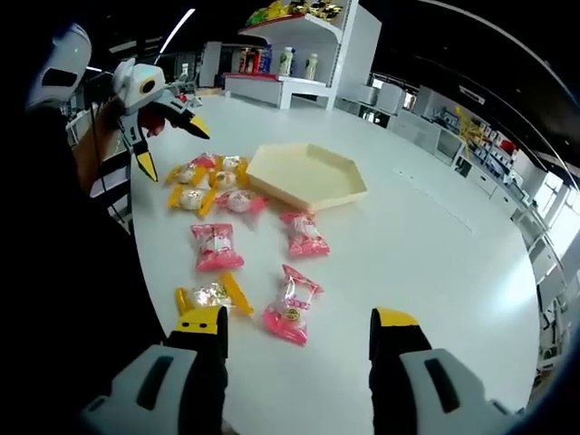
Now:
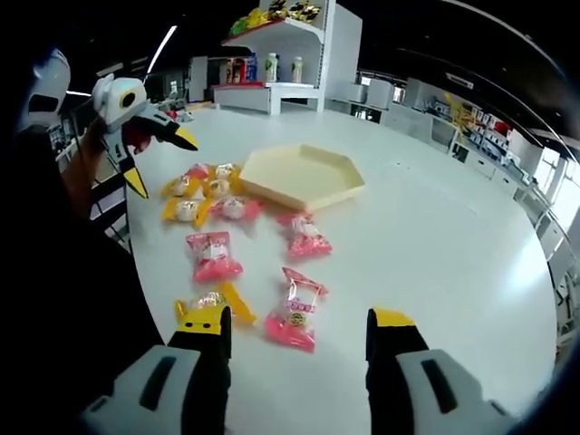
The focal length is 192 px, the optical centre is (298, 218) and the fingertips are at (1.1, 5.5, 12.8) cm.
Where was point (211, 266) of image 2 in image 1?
[214, 258]
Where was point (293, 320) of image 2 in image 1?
[288, 315]
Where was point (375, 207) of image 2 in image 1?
[375, 213]
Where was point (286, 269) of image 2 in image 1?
[286, 267]
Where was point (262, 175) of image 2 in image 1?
[268, 171]
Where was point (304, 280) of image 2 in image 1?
[302, 279]
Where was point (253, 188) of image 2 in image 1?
[258, 184]
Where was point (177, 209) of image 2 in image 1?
[182, 197]
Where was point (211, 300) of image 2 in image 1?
[212, 291]
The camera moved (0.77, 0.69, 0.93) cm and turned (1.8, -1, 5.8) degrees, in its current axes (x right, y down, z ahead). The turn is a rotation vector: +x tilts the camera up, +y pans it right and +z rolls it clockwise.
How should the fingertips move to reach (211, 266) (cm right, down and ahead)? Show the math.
In image 1: (214, 258)
Lens distortion: too large to triangulate
Depth by eye: about 16.2 cm
Right of the camera: about -8.1 cm
Down from the camera: about 4.6 cm
Offset = (right, down, depth) - fingertips = (-8.1, 4.6, 16.2) - (1.1, 5.5, 12.8) = (-9.2, -0.9, 3.4) cm
Would closing now pinch that exact spot? no
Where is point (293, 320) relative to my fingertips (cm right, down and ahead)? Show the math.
In image 1: (288, 315)
Lens distortion: small
With the camera's turn undone = (288, 315) rotated by (-1.8, 1, -5.8) degrees = (302, 323)
Shift in x = 302 - 293 = 9 px, too small to triangulate
Depth by eye: about 13.8 cm
Right of the camera: about -0.4 cm
Down from the camera: about 8.2 cm
Offset = (right, down, depth) - fingertips = (-0.4, 8.2, 13.8) - (1.1, 5.5, 12.8) = (-1.5, 2.7, 1.0) cm
Would closing now pinch that exact spot? no
